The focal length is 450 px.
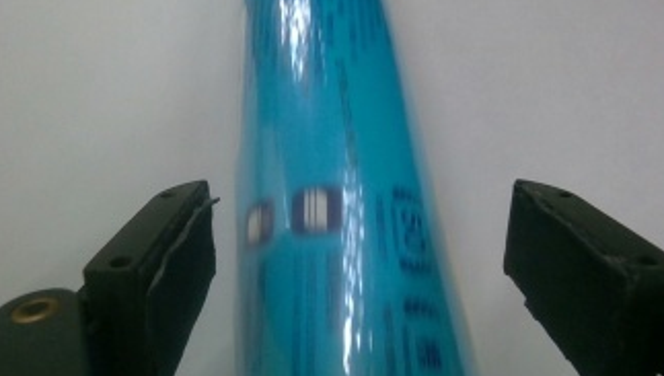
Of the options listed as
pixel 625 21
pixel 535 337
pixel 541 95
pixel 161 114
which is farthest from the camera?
pixel 625 21

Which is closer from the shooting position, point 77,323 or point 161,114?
point 77,323

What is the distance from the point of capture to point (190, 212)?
0.265 ft

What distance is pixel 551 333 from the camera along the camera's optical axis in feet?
0.285

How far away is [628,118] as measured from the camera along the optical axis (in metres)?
0.200

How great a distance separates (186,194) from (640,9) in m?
0.268

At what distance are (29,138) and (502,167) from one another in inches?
7.33

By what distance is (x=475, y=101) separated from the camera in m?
0.198

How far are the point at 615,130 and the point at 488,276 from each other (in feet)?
0.318

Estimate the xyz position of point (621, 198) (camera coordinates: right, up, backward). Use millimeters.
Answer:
(114, -4, -178)

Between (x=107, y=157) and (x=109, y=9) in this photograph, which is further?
(x=109, y=9)

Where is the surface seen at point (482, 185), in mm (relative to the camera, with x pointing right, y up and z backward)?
(58, 1, -175)

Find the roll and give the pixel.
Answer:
[334, 140]

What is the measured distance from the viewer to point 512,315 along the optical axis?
0.150 metres

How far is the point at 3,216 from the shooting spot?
0.150 m

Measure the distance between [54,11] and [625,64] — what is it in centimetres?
27.6

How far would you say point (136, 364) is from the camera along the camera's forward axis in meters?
0.062

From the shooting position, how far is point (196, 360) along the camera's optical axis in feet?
0.436
